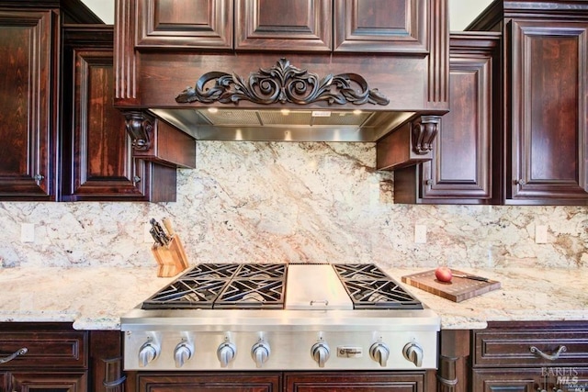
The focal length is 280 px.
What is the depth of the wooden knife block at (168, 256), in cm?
163.4
